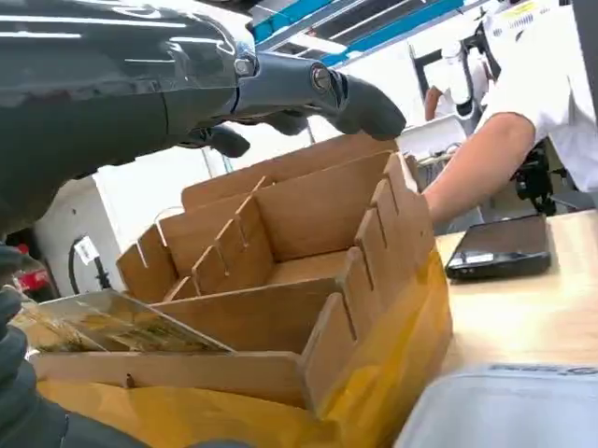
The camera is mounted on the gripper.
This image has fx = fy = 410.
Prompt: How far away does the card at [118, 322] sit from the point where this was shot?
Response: about 6.0 in

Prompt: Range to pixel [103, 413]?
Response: about 7.7 in

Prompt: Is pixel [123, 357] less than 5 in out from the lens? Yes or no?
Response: no

